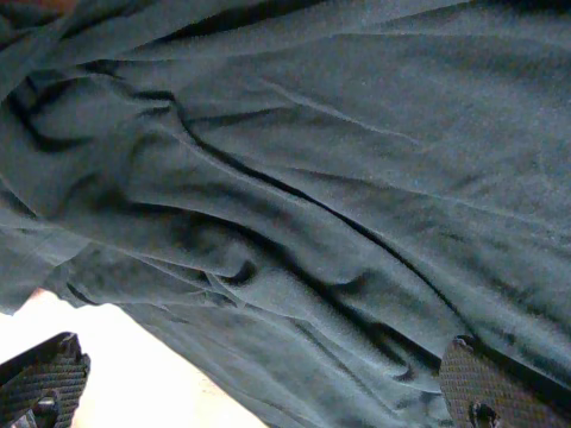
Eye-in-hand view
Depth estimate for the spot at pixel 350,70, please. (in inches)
7.6
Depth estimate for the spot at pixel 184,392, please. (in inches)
12.7
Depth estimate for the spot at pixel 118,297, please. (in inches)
11.2
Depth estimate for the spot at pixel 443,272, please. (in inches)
8.5
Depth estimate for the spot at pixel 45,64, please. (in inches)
7.8
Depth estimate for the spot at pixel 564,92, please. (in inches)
6.7
